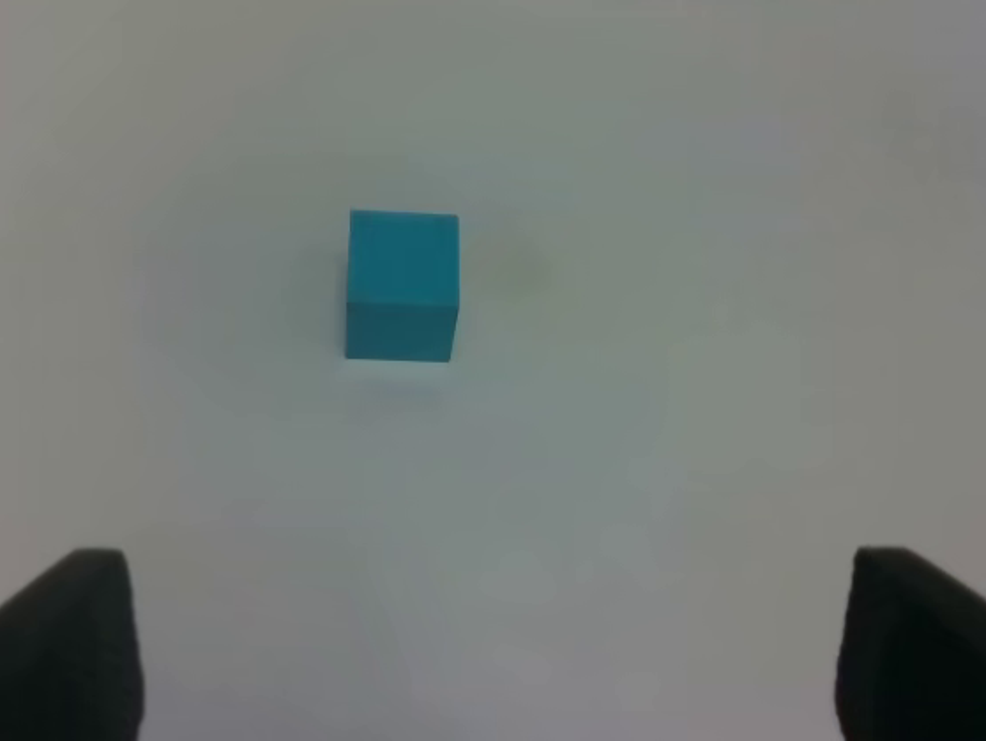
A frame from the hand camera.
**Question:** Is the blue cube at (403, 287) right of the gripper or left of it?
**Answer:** Left.

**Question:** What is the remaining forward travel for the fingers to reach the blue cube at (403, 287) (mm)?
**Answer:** 237 mm.

